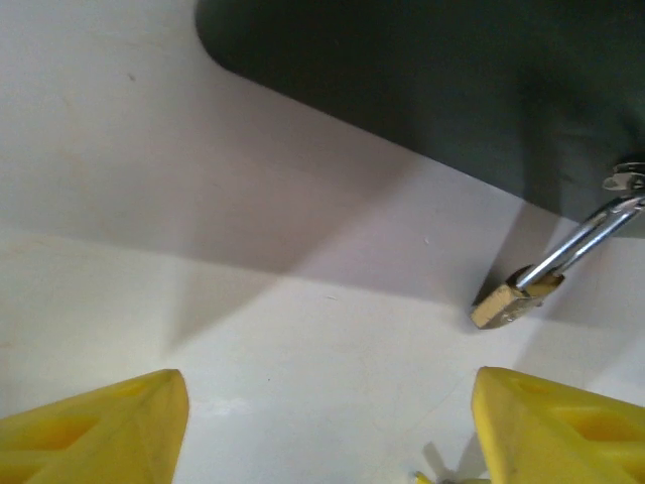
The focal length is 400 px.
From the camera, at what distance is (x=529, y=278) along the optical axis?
13.9cm

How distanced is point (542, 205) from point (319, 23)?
0.474ft

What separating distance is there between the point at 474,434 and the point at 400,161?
0.124 m

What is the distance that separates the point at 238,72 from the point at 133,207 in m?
0.044

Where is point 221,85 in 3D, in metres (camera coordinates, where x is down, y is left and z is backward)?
(-0.042, 0.027, -0.105)

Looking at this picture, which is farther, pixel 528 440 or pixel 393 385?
pixel 393 385

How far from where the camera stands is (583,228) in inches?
4.73

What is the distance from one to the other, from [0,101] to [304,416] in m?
0.115

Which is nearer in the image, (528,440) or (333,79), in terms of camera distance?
(528,440)

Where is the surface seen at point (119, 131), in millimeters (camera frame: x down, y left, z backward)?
(-26, 49, -94)

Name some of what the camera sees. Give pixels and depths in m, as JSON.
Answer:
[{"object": "brass padlock", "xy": [507, 306], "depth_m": 0.144}]

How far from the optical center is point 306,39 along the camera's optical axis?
0.265 ft

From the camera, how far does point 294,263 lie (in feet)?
0.396

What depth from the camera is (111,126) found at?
0.093m

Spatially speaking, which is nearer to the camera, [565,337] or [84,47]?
[84,47]

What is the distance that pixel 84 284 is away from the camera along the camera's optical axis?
0.093 meters

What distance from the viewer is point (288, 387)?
0.123m

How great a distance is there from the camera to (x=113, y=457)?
0.064 meters
